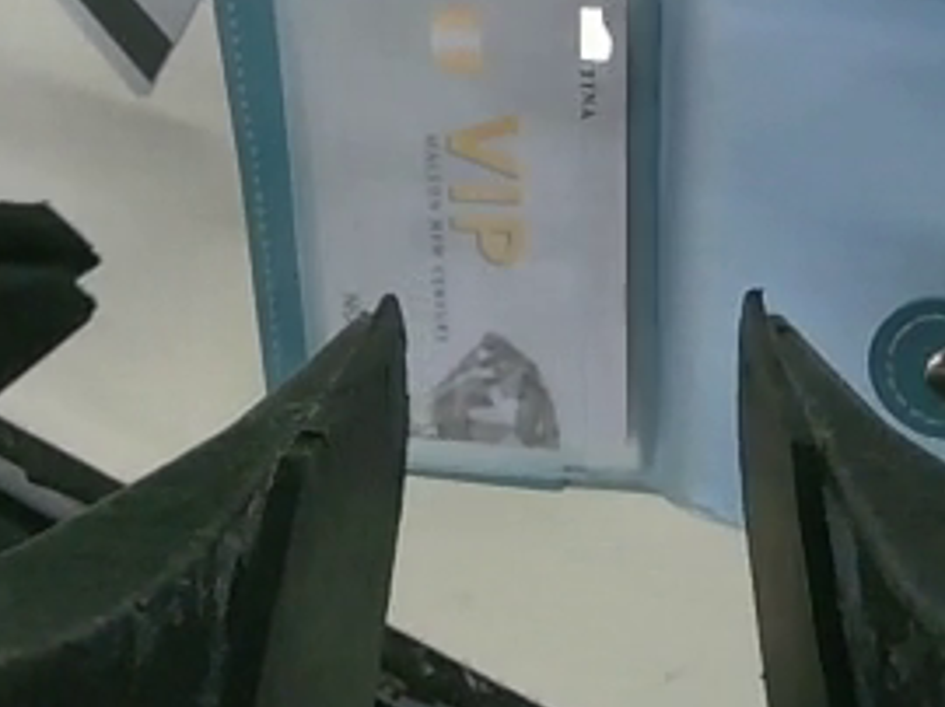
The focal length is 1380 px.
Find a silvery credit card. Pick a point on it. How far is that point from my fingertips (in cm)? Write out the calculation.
Where the fingertips would meet: at (569, 347), depth ≈ 14.9 cm
Silvery credit card: at (456, 103), depth ≈ 22.2 cm
Ahead = object depth − fingertip depth = 22.2 − 14.9 = 7.3 cm
Right of the fingertips ≈ -2.1 cm
Down from the fingertips ≈ -3.0 cm
Total distance = √(ahead² + right² + down²) = √(7.3² + (-2.1)² + (-3.0)²) = 8.2 cm
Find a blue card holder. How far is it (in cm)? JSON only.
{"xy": [922, 141], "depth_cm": 20.0}
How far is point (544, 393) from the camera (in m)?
0.240
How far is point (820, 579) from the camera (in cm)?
10.1
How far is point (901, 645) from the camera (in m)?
0.072
